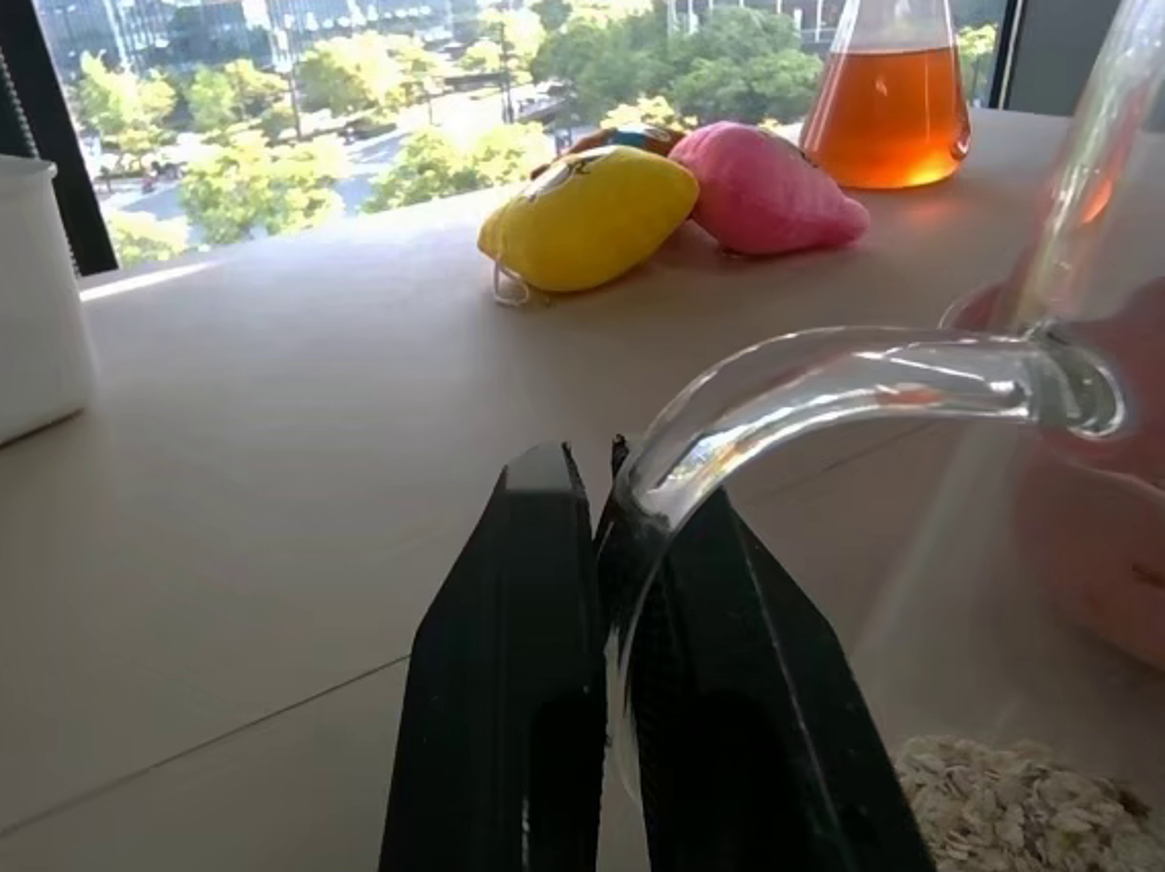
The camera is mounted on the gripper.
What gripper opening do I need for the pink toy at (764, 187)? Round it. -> 6 centimetres
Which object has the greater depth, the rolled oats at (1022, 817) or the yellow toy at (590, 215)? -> the yellow toy
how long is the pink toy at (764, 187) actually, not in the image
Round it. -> 9 centimetres
